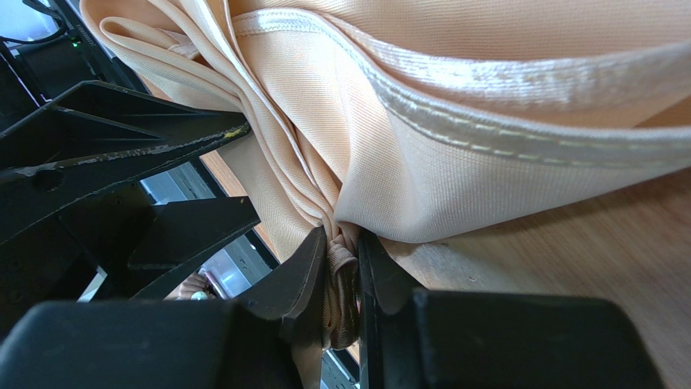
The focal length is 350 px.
<question>If I wanted my jaws lined up with the cloth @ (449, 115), how far would I slide sideways?</question>
<answer>1 inch to the right</answer>
